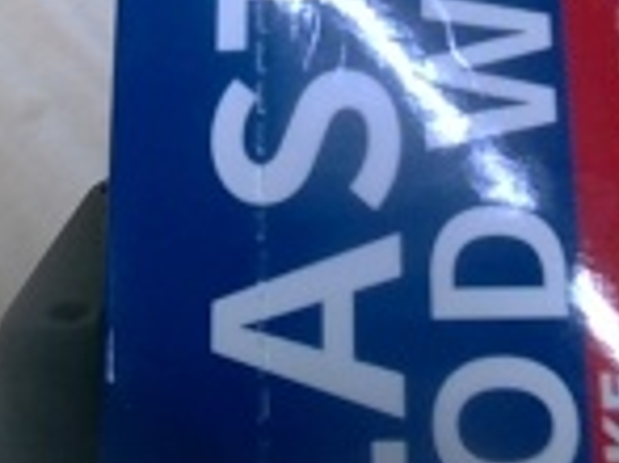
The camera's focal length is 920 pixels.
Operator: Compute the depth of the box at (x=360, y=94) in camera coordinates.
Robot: The box at (x=360, y=94) lies at roughly 2.4 inches from the camera.
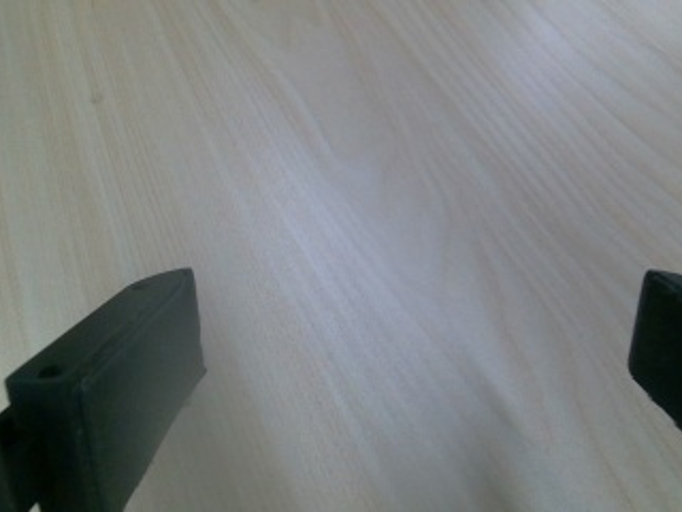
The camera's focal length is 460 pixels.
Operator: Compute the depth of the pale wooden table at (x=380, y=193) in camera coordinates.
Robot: The pale wooden table at (x=380, y=193) lies at roughly 7.1 inches from the camera.
